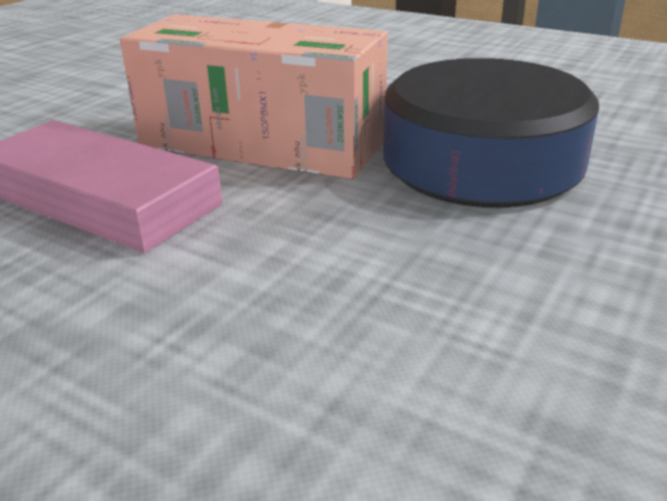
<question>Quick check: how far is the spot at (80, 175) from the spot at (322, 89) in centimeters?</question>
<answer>9.7 cm</answer>
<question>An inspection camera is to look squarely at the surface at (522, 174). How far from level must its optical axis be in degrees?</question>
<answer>0°</answer>
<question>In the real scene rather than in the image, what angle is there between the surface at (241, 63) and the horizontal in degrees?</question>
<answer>90°</answer>
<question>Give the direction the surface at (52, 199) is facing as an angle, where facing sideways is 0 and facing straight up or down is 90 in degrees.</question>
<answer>0°</answer>
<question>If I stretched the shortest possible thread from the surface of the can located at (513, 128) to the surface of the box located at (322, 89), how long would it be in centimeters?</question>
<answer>0.4 cm</answer>
